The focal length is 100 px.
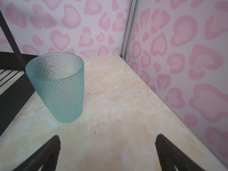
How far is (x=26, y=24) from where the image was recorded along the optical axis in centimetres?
30.2

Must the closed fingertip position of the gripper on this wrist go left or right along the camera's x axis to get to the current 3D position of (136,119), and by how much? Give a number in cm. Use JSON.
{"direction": "right", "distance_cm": 6.0}

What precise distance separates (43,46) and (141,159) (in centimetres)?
46.0

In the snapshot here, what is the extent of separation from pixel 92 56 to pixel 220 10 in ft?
1.25

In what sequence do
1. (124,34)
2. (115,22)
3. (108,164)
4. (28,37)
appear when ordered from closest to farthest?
(108,164) < (28,37) < (115,22) < (124,34)

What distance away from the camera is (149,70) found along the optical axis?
1.324 feet

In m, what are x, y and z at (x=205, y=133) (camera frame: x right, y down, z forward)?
(0.234, 0.115, 0.261)

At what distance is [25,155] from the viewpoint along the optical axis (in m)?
0.14

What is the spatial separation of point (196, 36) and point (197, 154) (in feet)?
0.82

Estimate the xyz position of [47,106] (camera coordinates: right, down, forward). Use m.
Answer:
(-0.109, 0.033, 0.150)

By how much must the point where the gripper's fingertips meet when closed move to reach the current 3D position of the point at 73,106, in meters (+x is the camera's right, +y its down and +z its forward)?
(-0.063, -0.017, 0.068)

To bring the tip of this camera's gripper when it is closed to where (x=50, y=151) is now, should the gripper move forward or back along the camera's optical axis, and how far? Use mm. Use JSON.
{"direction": "back", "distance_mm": 20}

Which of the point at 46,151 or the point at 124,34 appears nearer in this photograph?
the point at 46,151

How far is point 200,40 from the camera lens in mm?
248

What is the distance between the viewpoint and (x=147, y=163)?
6.59 inches

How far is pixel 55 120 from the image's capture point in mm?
190

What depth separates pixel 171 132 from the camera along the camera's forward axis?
218mm

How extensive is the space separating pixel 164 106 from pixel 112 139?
0.17 m

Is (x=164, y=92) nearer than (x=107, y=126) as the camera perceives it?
No

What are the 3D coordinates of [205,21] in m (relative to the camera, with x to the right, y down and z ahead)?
(0.208, -0.137, 0.236)

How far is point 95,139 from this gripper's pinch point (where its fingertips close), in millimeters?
101

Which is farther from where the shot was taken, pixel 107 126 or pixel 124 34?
pixel 124 34

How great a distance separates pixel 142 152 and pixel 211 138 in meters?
0.20

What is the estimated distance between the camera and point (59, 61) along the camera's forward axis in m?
0.17

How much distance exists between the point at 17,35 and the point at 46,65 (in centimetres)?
29.1

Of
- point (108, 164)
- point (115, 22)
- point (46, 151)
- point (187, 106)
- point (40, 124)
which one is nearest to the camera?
point (46, 151)

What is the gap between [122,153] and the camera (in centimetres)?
17.0
